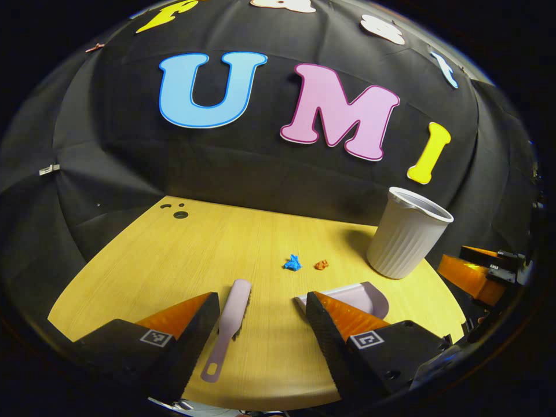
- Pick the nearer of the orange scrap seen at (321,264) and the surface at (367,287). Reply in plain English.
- Should be the surface at (367,287).
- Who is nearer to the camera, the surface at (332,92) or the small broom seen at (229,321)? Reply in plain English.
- Pretty sure it's the small broom seen at (229,321).
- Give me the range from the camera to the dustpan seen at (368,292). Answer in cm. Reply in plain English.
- 37.1 cm, roughly.
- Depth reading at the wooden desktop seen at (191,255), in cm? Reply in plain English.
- Maybe 42.3 cm.
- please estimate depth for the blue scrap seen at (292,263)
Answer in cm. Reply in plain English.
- Close to 45.2 cm.
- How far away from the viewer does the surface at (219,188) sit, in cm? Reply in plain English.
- I'd estimate 63.7 cm.
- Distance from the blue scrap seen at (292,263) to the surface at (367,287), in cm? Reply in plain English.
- It's about 21.0 cm.
